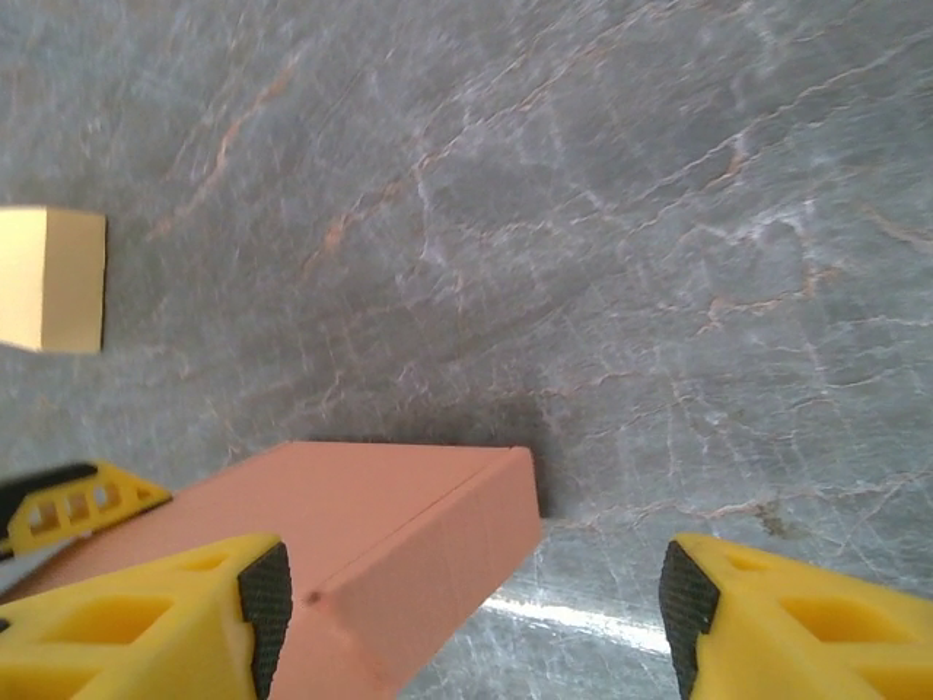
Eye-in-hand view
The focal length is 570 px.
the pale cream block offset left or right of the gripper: Left by 0.297 m
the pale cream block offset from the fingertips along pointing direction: 0.319 m
